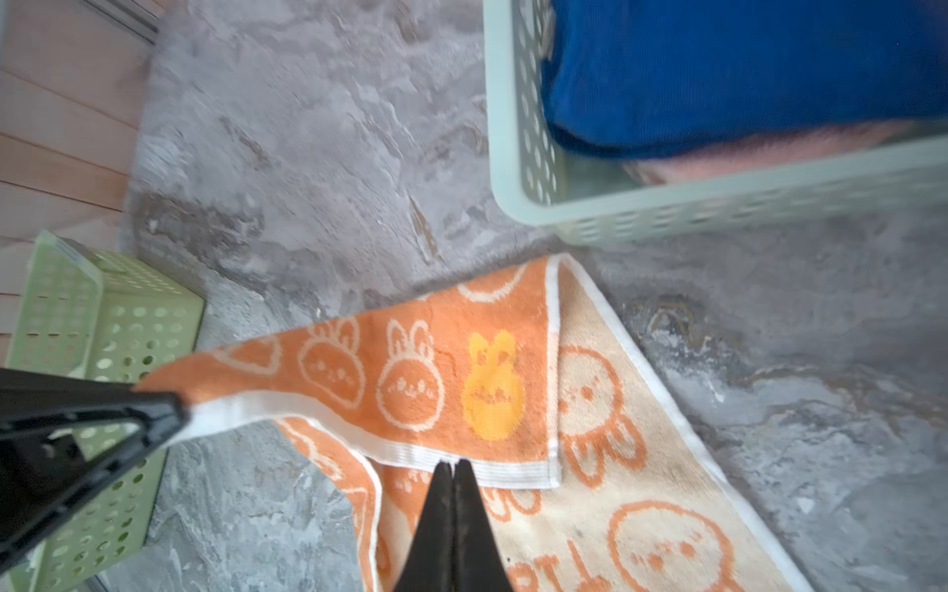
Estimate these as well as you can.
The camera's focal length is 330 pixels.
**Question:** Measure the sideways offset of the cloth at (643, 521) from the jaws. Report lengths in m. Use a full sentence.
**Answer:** The side offset from the fingertips to the cloth at (643, 521) works out to 0.095 m right.

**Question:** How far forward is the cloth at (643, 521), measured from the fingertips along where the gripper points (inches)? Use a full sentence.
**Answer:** Measured along the approach axis, the fingertips are short of the cloth at (643, 521) by 1.3 in.

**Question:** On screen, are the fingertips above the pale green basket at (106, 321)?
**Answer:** No.

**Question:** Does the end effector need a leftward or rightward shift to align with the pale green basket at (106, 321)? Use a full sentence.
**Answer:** From the hand's current position, the pale green basket at (106, 321) is to the left.

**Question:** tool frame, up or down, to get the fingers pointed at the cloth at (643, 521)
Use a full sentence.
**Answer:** In the gripper frame, pointing straight at the cloth at (643, 521) requires the gripper to move down.

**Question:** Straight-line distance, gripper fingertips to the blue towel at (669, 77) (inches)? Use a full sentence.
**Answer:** Right now, the blue towel at (669, 77) is 6.8 in from the gripper tips.

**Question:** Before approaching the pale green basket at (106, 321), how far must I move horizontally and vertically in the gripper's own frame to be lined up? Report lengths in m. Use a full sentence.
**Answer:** The alignment correction needed for the pale green basket at (106, 321) in the gripper frame is 0.290 m left and 0.062 m down.

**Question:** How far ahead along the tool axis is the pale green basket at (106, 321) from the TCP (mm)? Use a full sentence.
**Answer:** In the pointing direction, the distance still to close between the jaws and the pale green basket at (106, 321) is 182 mm.

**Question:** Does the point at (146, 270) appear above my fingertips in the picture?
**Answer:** Yes.

